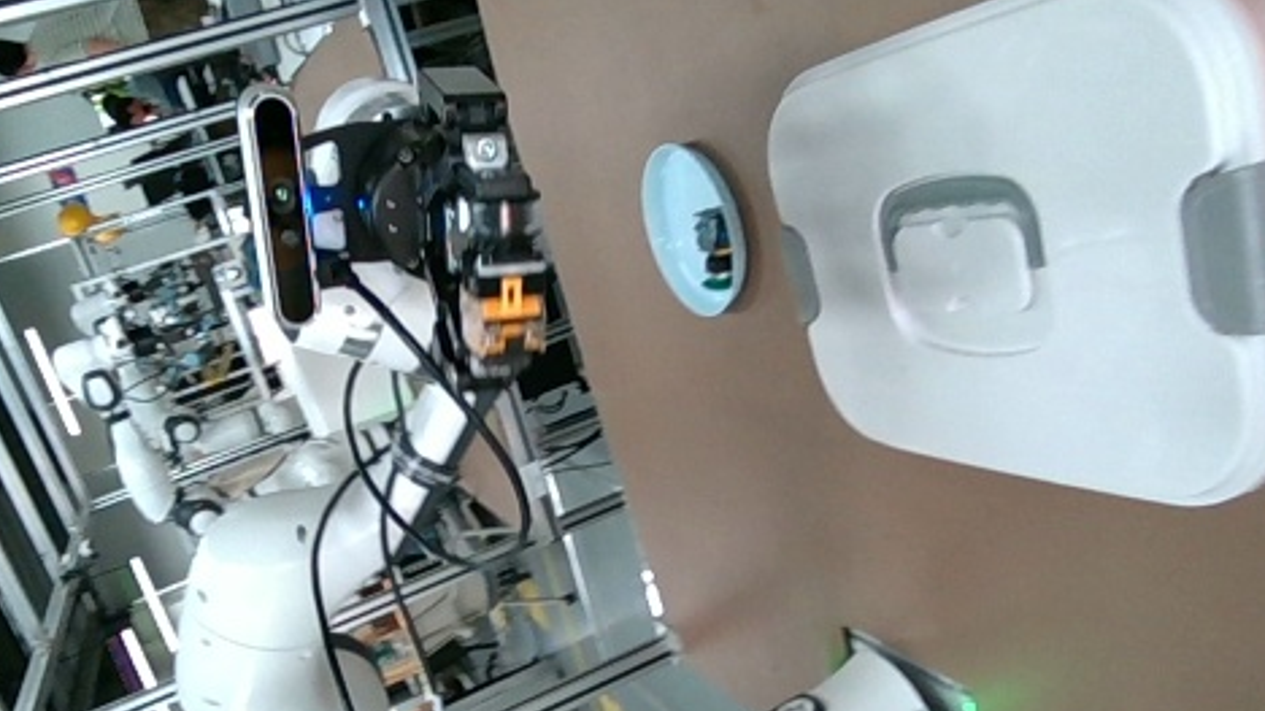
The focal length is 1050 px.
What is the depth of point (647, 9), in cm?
104.1
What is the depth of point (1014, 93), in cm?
47.3
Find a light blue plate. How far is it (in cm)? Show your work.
Pixel: (693, 228)
Endpoints: (669, 143), (718, 315)
Apparent size = sqrt((718 - 669)**2 + (315 - 143)**2) = 179 px
True size ~ 18.3 cm
Depth = focal length * true size / apparent size = 1050 * 18.3 / 179 = 107.3 cm
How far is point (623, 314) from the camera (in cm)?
139.4
